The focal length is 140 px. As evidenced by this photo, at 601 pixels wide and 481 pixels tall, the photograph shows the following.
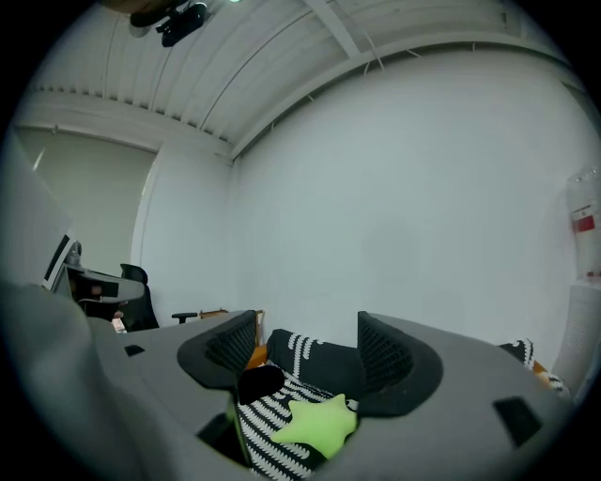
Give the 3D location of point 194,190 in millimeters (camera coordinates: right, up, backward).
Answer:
(-1299, 614, -1366)

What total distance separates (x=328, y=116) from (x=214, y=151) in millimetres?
1564

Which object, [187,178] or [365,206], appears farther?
[187,178]

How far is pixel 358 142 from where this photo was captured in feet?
2.546

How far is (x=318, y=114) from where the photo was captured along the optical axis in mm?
1001

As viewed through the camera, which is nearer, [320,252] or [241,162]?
[320,252]

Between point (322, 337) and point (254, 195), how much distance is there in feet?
4.525

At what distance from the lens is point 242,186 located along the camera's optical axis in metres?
1.581

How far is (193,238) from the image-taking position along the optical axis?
1.318m

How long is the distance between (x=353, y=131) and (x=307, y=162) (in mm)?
400

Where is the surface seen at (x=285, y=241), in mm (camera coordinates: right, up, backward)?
(-148, 5, -1056)

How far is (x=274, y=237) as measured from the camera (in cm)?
113.4

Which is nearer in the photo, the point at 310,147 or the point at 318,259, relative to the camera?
the point at 318,259

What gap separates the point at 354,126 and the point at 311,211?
686 millimetres

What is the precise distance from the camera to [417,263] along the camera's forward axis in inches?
21.69

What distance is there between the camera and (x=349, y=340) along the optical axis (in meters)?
0.685

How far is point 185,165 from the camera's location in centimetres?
127.0
